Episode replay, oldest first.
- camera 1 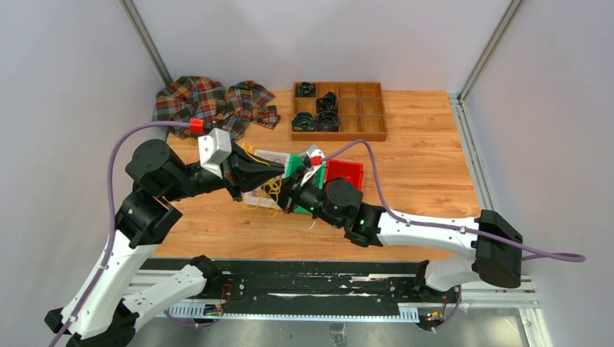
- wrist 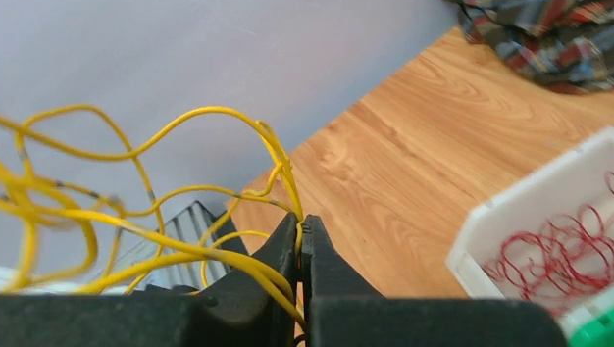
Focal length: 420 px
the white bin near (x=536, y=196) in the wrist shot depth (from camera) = 35.8 cm
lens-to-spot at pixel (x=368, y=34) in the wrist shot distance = 67.4 cm
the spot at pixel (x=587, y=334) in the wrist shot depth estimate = 26.3 cm
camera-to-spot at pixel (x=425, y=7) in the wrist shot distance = 69.2 cm
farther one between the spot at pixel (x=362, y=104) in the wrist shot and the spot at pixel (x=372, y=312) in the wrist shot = the spot at pixel (x=362, y=104) in the wrist shot
